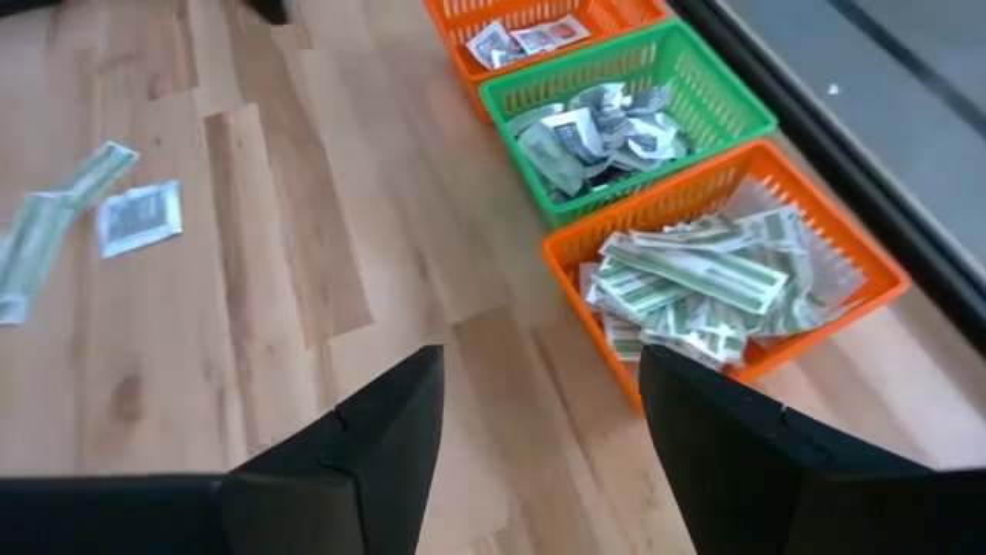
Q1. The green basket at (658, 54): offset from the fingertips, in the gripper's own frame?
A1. 10.0 cm right, 8.0 cm up, 29.1 cm forward

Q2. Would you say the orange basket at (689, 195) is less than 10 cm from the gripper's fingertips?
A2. nope

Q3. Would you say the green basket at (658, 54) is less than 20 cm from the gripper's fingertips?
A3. nope

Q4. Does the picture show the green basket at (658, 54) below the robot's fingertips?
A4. nope

